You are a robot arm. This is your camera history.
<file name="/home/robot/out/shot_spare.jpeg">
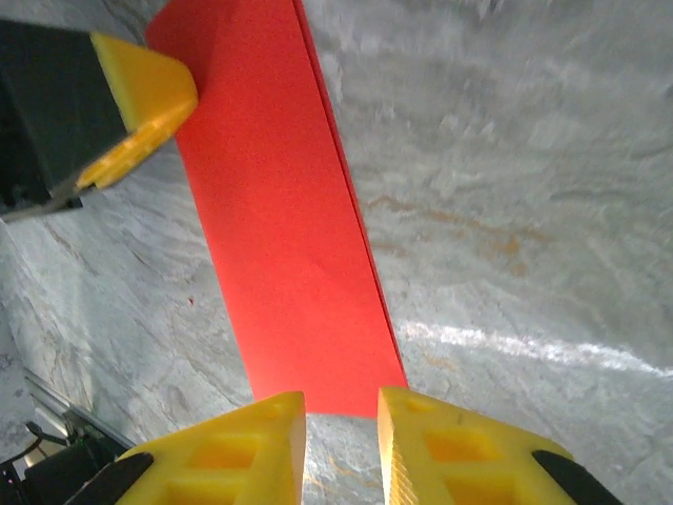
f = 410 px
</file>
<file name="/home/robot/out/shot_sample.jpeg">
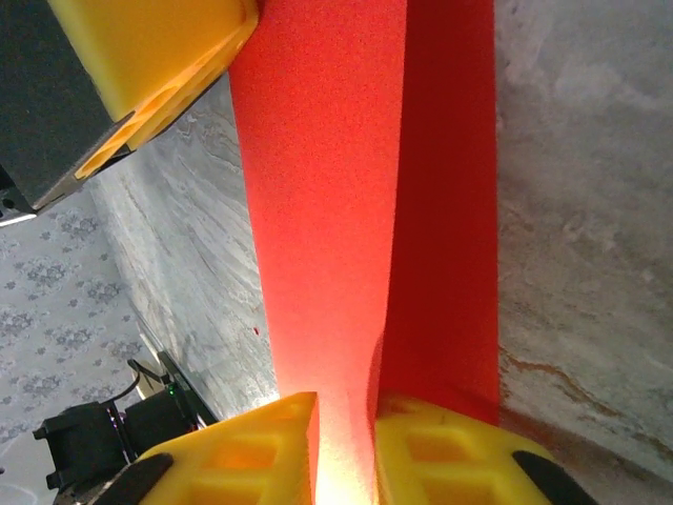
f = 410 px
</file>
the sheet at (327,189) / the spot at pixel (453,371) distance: 6 cm
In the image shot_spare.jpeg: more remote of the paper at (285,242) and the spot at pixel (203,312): the spot at pixel (203,312)
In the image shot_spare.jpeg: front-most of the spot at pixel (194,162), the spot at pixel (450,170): the spot at pixel (450,170)
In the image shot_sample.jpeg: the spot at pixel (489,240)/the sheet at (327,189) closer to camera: the spot at pixel (489,240)
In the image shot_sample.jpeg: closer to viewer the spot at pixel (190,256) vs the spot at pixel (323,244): the spot at pixel (323,244)
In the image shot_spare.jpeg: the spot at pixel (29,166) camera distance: 15 cm
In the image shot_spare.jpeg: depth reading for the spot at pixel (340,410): 18 cm
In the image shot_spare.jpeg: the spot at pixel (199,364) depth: 26 cm
